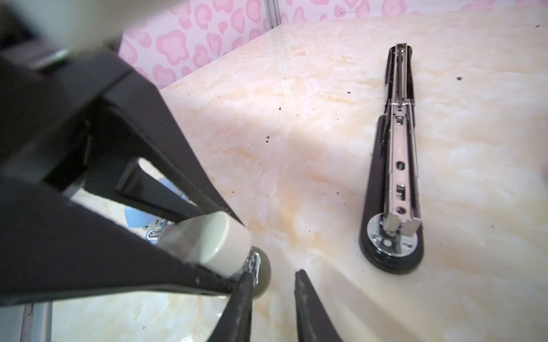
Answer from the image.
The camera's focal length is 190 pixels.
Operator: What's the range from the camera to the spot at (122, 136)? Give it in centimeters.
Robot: About 7 cm
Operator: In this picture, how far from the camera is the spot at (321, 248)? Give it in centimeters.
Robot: About 14 cm
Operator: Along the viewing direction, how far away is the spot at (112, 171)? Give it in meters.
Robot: About 0.08 m
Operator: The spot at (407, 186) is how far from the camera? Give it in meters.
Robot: About 0.12 m
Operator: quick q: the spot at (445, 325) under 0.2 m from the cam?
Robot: Yes
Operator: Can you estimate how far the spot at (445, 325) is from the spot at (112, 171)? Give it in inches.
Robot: About 7 in
